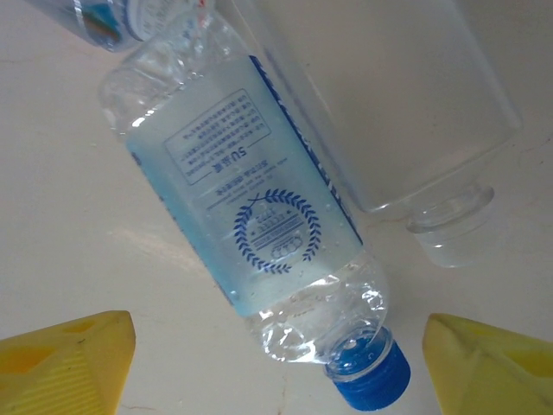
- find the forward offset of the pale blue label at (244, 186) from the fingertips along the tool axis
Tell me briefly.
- Approx. 1.2 inches.
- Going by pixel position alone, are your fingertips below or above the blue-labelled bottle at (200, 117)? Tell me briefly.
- In the image, the fingertips are below the blue-labelled bottle at (200, 117).
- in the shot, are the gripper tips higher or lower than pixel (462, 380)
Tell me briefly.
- In the shot, the gripper tips appear higher than pixel (462, 380).
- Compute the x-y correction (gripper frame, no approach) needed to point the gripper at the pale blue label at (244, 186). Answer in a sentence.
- It's 0.4 inches to the left and 1.2 inches up.
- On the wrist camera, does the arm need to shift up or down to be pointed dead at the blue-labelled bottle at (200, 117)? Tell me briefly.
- Up, in the image.
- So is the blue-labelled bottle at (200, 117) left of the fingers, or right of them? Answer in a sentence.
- Pretty sure it's left.
